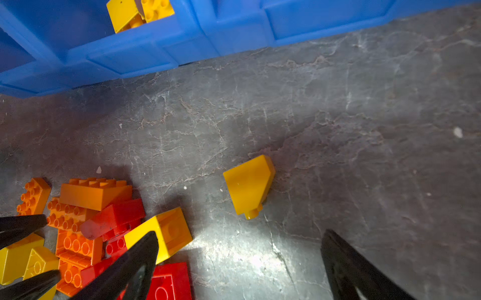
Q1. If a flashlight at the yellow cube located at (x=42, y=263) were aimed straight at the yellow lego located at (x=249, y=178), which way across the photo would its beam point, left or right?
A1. Right.

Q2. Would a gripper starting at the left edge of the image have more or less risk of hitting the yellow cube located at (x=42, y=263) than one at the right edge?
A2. More.

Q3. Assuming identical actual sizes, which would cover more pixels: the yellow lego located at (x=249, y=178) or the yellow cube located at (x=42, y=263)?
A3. The yellow lego.

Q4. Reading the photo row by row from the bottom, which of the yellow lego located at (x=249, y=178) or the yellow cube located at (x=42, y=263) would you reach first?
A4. The yellow cube.

